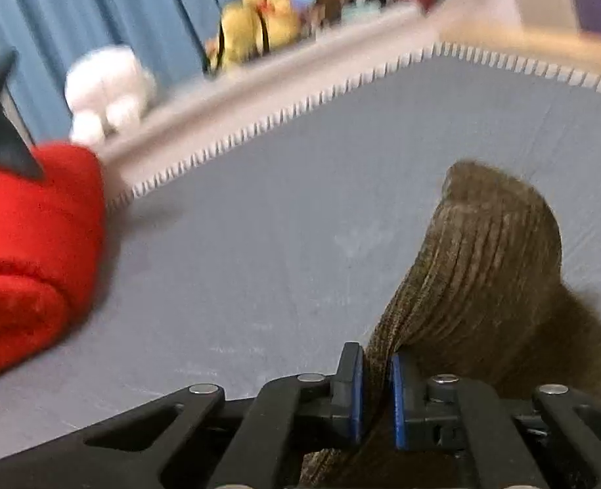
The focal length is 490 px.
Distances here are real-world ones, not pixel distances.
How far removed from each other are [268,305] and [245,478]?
41.3 cm

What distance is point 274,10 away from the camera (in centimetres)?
113.9

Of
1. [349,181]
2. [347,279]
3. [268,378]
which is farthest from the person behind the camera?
[349,181]

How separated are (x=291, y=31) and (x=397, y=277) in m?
0.927

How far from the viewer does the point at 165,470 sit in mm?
66

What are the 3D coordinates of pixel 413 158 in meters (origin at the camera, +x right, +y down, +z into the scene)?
(0.141, -0.109, 0.603)

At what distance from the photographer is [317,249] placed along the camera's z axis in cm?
52.2

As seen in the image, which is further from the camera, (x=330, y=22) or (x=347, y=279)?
(x=330, y=22)

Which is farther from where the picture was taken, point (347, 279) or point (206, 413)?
point (347, 279)

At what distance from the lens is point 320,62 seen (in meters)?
1.064

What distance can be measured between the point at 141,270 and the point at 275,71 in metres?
0.567

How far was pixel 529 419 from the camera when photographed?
78mm

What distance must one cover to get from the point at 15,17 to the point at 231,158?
1172 millimetres

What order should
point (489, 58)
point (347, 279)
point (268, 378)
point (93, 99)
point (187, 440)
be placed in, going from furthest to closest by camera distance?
point (93, 99)
point (489, 58)
point (347, 279)
point (268, 378)
point (187, 440)

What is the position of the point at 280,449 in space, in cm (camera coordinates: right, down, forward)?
(-0.4, 3.1, 7.1)

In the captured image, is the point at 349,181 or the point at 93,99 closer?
the point at 349,181

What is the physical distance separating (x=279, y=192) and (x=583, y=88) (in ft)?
1.500

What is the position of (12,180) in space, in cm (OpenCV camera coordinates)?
(-50.2, -10.6, 73.9)

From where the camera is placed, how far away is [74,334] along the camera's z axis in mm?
651

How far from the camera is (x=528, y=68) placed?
0.713m

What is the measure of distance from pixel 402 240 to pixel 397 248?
0.011 meters

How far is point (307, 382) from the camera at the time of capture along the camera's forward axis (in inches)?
3.90

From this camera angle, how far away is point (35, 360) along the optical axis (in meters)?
0.651
